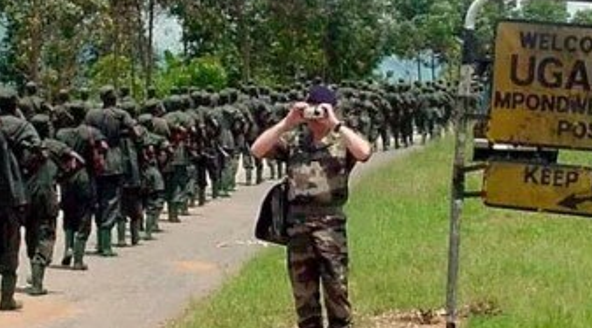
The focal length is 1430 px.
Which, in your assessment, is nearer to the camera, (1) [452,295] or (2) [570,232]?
(1) [452,295]

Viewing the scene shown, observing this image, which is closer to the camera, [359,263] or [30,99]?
[359,263]

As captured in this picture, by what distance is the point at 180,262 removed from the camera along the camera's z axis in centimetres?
1360

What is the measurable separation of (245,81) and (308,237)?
1021 cm

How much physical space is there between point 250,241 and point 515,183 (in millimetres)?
8075

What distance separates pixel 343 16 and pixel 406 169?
26.8 feet

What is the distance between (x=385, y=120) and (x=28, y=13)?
15.7m

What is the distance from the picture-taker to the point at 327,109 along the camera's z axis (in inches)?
274

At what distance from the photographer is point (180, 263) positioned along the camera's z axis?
13471 mm

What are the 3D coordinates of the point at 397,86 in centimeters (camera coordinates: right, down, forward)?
(199, -151, 2795)

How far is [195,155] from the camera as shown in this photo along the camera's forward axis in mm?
17656

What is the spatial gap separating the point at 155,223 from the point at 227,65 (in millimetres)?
2137

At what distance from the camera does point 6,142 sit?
10.7 metres

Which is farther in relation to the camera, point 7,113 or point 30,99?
point 30,99

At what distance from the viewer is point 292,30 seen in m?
12.5

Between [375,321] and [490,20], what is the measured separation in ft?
7.43

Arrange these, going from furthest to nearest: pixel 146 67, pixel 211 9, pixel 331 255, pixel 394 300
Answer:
1. pixel 146 67
2. pixel 211 9
3. pixel 394 300
4. pixel 331 255

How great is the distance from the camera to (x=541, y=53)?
22.4 feet

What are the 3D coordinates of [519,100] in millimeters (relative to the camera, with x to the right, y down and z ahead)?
(1074, -304, 6891)

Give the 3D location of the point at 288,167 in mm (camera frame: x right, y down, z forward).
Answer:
(-35, 17, 7180)

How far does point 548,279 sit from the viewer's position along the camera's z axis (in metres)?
10.1

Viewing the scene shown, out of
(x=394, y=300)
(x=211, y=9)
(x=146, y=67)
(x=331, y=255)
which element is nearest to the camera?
(x=331, y=255)

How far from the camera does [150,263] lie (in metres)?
13.6
